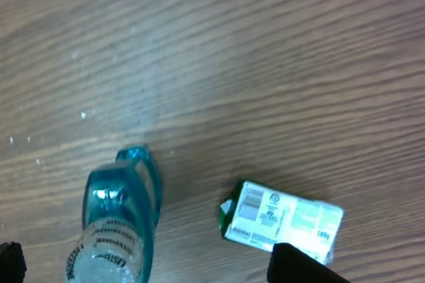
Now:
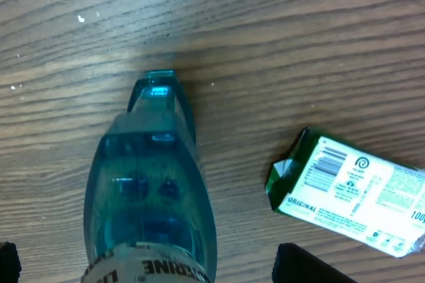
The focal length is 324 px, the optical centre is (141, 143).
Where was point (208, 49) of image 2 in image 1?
[166, 129]
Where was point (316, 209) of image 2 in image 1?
[250, 234]
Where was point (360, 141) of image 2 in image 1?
[280, 185]
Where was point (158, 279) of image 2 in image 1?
[111, 224]
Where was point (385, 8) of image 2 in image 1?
[274, 98]
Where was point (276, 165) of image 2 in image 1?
[222, 206]
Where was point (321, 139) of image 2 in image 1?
[245, 183]
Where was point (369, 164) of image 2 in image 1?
[279, 198]
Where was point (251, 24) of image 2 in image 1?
[191, 112]
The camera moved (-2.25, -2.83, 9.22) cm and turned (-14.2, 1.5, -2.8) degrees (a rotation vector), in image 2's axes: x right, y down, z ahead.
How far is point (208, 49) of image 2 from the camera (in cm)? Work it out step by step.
Same point in image 1: (166, 129)
Lens distortion: small
With the camera's turn undone = (166, 129) rotated by (14.2, -1.5, 2.8) degrees = (161, 47)
Disparity in x = 161 - 208 = -47 px
Pixels from centre = 161 - 141 = 20 px
Depth = (focal length × move right - pixels from centre × move ahead) / disparity = (324 × (-2.25) - 20 × 9.22) / (-47) = (-729 - 184.4) / (-47) = -913.4 / (-47) = 19.4 cm
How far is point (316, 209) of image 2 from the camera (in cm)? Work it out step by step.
Same point in image 1: (250, 234)
Lens distortion: small
With the camera's turn undone = (250, 234) rotated by (14.2, -1.5, 2.8) degrees = (234, 156)
Disparity in x = 234 - 316 = -82 px
Pixels from centre = 234 - 141 = 93 px
Depth = (focal length × move right - pixels from centre × move ahead) / disparity = (324 × (-2.25) - 93 × 9.22) / (-82) = (-729 - 857.46) / (-82) = -1586.46 / (-82) = 19.3 cm
